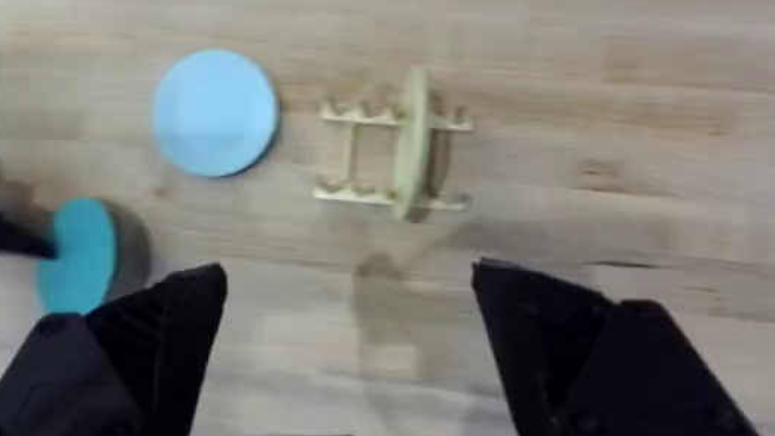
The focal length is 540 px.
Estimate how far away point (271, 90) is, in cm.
48.0
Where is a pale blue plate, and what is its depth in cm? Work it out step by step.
Position in the image: (214, 100)
Endpoints: (215, 51), (215, 176)
Size in pixels = 176 − 51 = 125 px
Physical size ≈ 11.3 cm
Depth = focal length × physical size ÷ size in pixels = 540 × 11.3 ÷ 125 = 48.8 cm
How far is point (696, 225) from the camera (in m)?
0.440
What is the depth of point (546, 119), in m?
0.459
